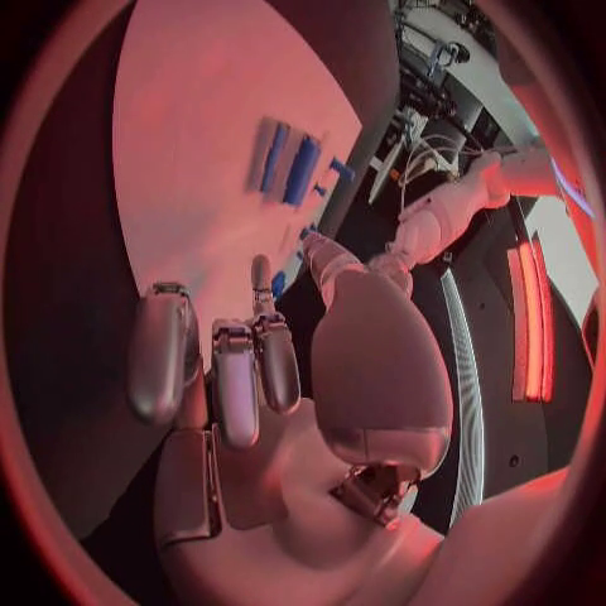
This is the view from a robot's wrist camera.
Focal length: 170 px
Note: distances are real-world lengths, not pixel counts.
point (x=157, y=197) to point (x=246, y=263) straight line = 5.8 in.
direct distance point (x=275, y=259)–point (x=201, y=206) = 7.7 in.
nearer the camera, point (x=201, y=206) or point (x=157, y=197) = Point (x=157, y=197).
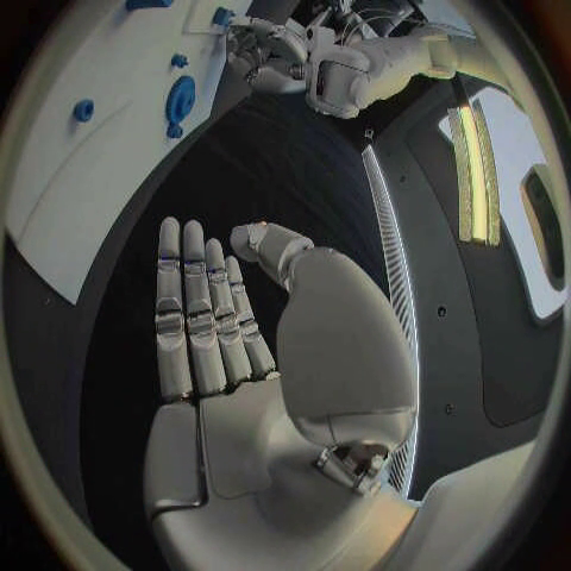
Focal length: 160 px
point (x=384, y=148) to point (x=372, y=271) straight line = 74.2 in.
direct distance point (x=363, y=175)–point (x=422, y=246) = 52.9 in.
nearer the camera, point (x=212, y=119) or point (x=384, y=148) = Point (x=212, y=119).
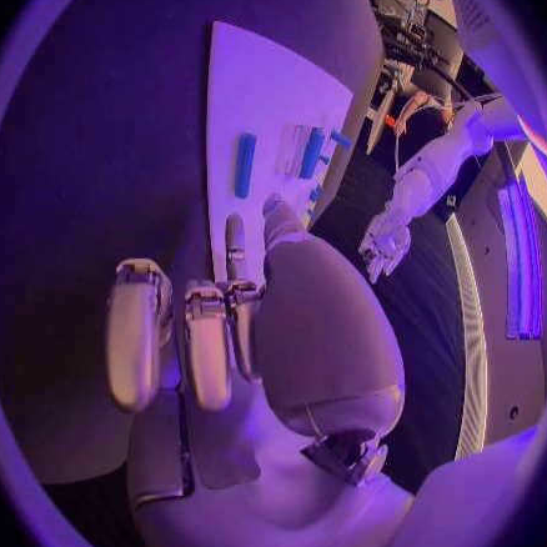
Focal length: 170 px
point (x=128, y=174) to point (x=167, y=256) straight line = 2.8 in.
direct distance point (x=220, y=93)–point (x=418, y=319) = 63.9 in.
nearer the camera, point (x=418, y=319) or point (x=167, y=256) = Point (x=167, y=256).
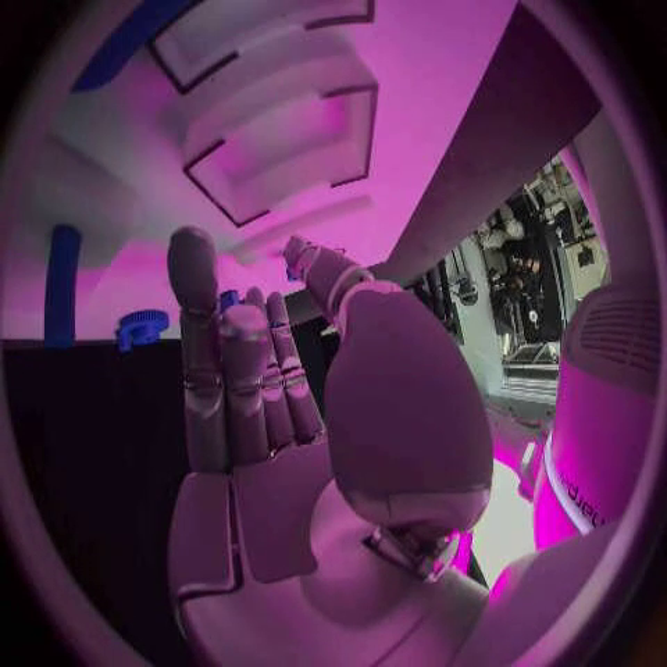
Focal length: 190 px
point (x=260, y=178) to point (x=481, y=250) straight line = 132.5 in.
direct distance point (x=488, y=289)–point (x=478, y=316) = 15.3 in.
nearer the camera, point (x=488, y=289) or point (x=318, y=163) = Point (x=318, y=163).
